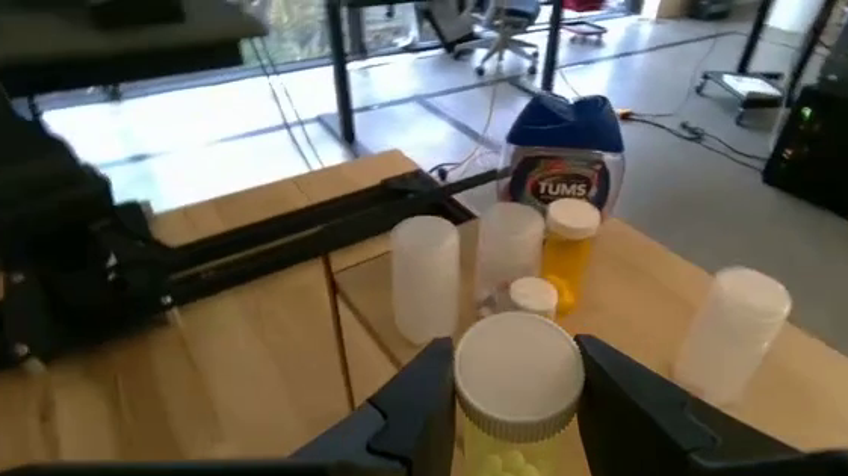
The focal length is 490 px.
The real width of the orange medicine bottle near (572, 213) is roughly 2.4 cm.
Judging from the image, the orange medicine bottle near (572, 213) is about 6.5 cm long.
From where the picture was taken, the orange medicine bottle near (572, 213) is about 24.6 cm away.
Straight-line distance, the orange medicine bottle near (572, 213) to the white cap near (517, 367): 16.4 cm.
